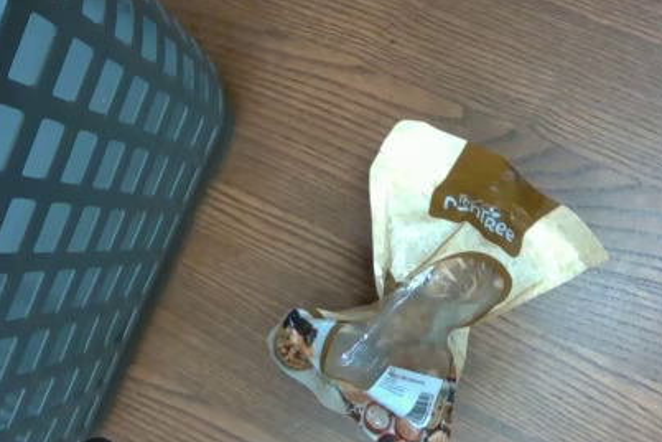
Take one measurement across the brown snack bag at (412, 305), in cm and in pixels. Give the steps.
True span ≈ 19.4 cm
Opposite edges: (332, 410), (516, 171)
Apparent span = √((516 − 332)² + (410 − 171)²) = 302 px
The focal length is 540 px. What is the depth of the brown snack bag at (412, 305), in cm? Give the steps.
Depth = focal length × true span ÷ apparent span = 540 × 19.4 ÷ 302 = 34.7 cm
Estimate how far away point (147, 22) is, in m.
0.263
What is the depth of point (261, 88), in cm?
40.8
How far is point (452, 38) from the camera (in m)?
0.384
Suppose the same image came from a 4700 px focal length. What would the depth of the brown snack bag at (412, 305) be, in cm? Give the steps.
Depth = focal length × true span ÷ apparent span = 4700 × 19.4 ÷ 302 = 301.9 cm
